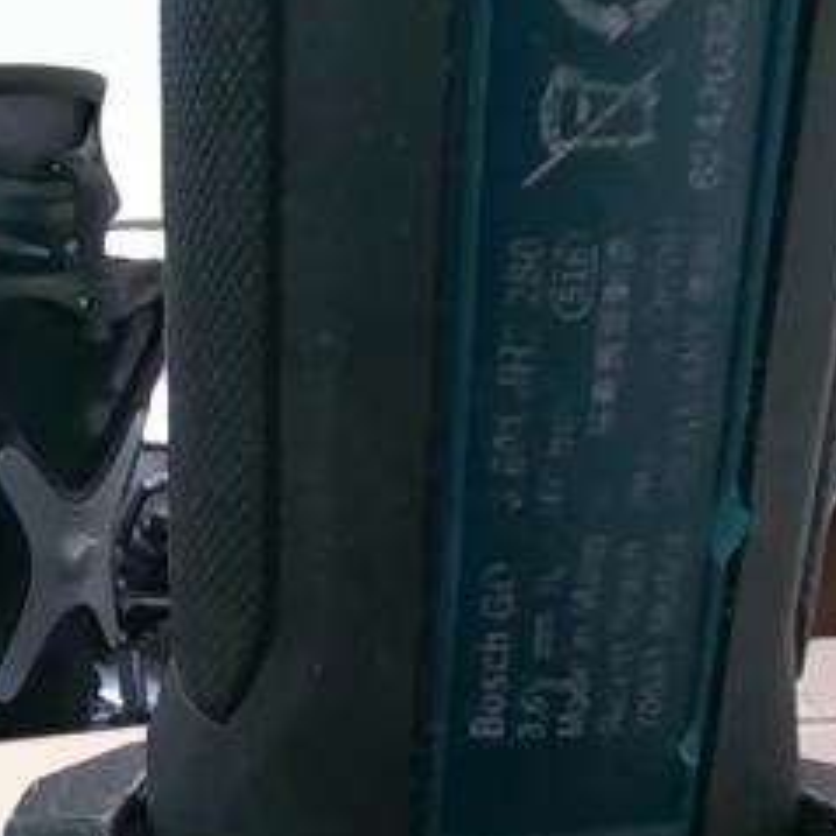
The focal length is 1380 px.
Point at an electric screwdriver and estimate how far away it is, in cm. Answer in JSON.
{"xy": [529, 75], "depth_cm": 5.7}
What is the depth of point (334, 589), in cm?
6.4
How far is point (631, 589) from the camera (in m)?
0.06
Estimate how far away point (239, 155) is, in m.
0.06
